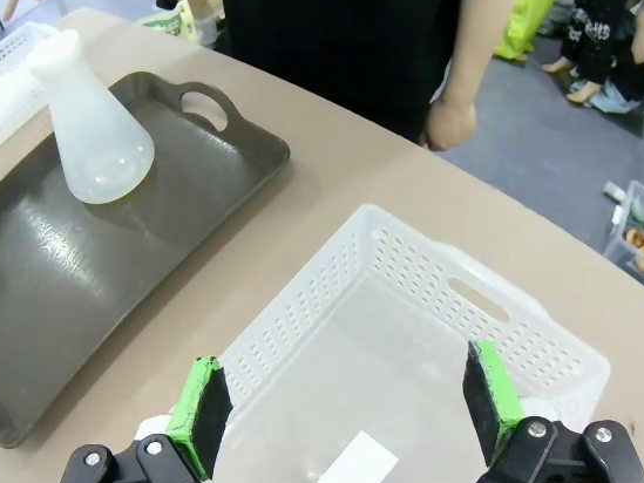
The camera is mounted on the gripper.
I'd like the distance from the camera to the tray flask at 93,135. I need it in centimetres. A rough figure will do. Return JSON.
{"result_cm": 35}
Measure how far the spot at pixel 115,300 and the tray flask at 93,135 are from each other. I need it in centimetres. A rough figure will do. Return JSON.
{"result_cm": 15}
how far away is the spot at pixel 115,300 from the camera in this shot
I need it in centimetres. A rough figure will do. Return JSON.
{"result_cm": 35}
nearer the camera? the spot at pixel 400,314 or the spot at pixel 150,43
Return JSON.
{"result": "spot at pixel 400,314"}
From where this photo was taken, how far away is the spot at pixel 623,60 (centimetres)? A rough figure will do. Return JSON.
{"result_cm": 153}
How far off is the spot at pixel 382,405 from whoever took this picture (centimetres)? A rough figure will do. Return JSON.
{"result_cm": 30}
